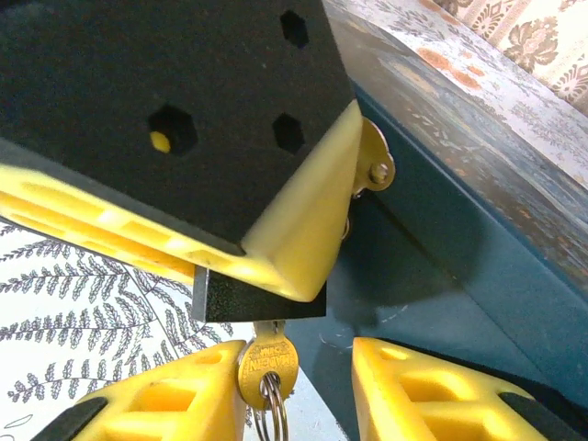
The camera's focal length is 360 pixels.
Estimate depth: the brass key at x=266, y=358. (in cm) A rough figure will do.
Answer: 8cm
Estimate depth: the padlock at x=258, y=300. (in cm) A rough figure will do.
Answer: 7cm
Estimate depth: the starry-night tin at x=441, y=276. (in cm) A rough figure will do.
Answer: 8cm
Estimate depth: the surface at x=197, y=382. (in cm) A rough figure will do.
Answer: 7cm
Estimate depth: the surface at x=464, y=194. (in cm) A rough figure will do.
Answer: 7cm
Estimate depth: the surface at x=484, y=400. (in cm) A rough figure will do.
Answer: 6cm
